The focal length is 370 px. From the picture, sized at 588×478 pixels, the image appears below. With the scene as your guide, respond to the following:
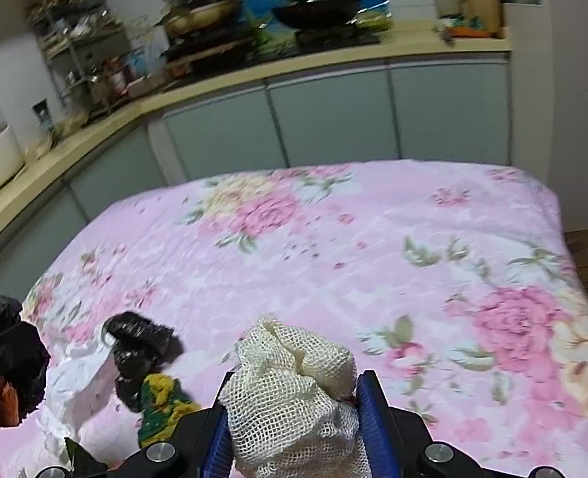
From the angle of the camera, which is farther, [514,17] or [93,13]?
[93,13]

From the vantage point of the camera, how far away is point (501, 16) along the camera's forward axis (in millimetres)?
827

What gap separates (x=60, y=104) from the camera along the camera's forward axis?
3.967ft

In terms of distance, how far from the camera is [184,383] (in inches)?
10.20

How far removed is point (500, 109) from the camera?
0.987m

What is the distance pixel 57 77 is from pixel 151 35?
1.578ft

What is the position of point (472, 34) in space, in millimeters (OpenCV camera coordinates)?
(533, -653, 929)

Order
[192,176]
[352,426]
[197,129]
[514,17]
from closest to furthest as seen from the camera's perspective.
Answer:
[352,426], [514,17], [197,129], [192,176]

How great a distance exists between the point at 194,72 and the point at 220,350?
4.480ft

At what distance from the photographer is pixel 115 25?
1.319m

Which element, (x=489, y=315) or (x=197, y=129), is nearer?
(x=489, y=315)

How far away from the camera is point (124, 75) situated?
53.54 inches

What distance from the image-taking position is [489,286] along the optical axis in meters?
0.261

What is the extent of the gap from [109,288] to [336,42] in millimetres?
1103

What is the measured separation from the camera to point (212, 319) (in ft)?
1.026

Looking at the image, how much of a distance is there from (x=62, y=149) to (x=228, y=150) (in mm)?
539

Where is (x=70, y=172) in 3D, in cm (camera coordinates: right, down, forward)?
(-56.3, -18.7, 81.6)

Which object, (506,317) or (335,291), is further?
(335,291)

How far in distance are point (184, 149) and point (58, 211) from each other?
540 millimetres

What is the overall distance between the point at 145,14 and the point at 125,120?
77.0 centimetres

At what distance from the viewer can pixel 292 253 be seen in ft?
1.183

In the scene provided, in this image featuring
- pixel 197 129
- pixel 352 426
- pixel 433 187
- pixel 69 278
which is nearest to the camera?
pixel 352 426

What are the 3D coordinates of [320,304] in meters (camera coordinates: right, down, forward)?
(0.022, 0.052, 0.296)
